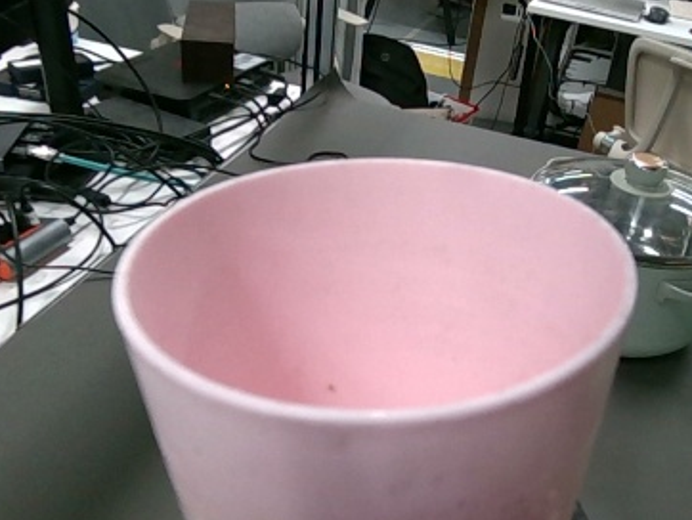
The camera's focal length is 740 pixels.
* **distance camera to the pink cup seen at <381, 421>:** 7.6 cm
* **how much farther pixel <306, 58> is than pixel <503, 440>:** 125.2 cm
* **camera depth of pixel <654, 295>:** 70.3 cm
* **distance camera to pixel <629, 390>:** 73.9 cm
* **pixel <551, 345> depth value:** 12.2 cm
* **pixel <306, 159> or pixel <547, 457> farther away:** pixel <306, 159>
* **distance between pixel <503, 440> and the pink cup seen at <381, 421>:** 1.5 cm
